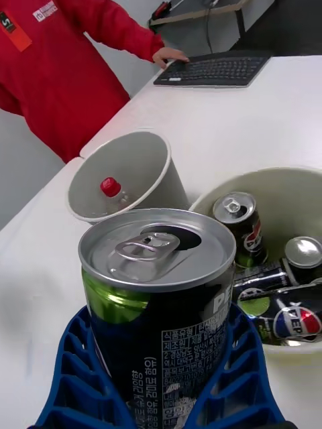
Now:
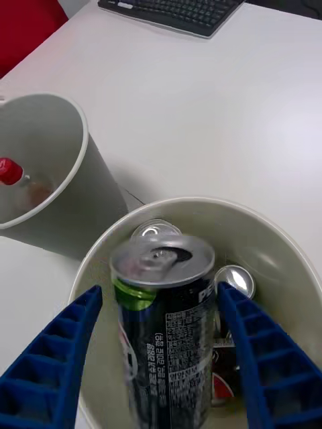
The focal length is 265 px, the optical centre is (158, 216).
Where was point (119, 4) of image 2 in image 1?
[170, 79]
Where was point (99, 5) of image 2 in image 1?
[154, 83]
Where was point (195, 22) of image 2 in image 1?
[233, 78]
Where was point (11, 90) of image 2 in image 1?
[92, 152]
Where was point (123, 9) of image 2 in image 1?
[174, 82]
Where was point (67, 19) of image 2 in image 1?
[130, 98]
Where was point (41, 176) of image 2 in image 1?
[130, 194]
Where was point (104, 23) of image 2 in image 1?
[160, 94]
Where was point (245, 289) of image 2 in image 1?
[314, 251]
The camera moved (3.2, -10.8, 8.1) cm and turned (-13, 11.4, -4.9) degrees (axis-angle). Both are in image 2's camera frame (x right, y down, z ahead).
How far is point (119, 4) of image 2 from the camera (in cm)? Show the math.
Match in image 1: (170, 79)
Lens distortion: too large to triangulate
Depth by eye ≈ 81.3 cm
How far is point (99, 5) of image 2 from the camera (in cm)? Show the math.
Match in image 1: (154, 83)
Lens distortion: too large to triangulate
Depth by eye ≈ 84.7 cm
